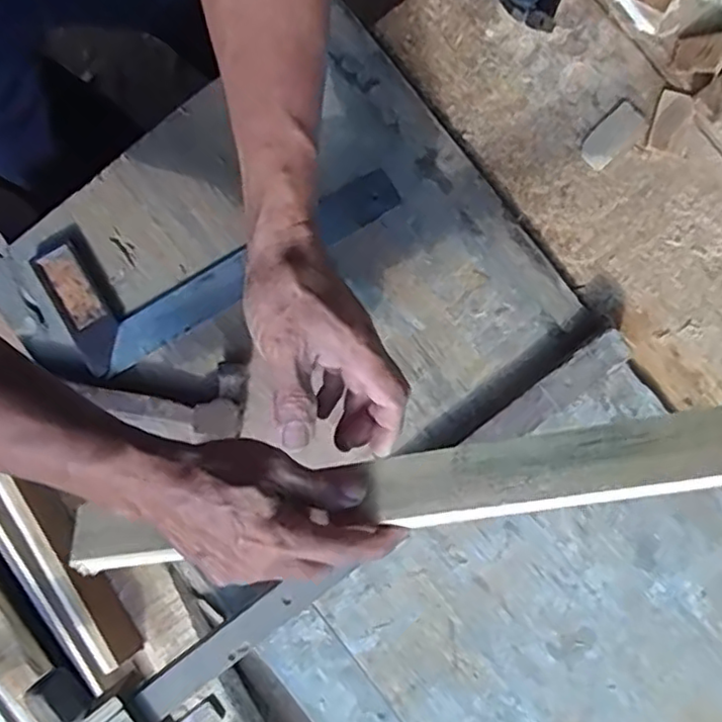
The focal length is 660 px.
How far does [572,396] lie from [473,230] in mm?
164

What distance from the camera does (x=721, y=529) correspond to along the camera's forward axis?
22.14 inches

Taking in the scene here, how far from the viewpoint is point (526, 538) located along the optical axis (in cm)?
57.2

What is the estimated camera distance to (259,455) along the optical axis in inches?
15.40

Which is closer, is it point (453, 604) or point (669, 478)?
point (669, 478)

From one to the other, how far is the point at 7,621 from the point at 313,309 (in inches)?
23.13

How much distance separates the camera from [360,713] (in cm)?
58.2

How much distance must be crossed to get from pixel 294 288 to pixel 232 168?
0.274m

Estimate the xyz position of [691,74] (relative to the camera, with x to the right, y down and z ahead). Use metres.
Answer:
(0.283, -0.246, 0.570)

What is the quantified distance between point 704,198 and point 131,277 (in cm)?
50.6

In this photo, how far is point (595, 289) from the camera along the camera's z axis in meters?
0.582

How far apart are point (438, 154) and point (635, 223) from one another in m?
0.183

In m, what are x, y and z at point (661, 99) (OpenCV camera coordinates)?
(0.262, -0.228, 0.580)

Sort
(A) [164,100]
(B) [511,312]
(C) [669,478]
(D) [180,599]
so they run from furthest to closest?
(A) [164,100] > (D) [180,599] > (B) [511,312] > (C) [669,478]

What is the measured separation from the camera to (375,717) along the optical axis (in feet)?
1.907

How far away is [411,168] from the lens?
0.577 m

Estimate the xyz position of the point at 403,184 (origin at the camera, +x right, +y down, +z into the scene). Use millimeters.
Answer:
(37, -153, 578)

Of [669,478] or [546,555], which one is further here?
[546,555]

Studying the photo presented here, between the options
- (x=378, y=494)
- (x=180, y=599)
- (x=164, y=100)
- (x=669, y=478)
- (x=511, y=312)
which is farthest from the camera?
(x=164, y=100)

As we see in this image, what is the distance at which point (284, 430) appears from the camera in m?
0.369

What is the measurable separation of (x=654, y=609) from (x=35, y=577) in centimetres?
61.8

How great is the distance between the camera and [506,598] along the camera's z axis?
573mm

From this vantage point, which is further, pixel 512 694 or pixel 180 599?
pixel 180 599
